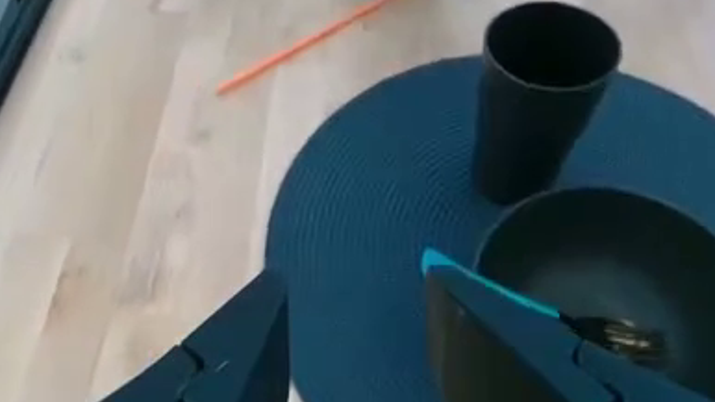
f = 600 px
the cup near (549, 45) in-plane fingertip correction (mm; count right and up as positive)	(150, 7)
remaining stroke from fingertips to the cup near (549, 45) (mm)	294
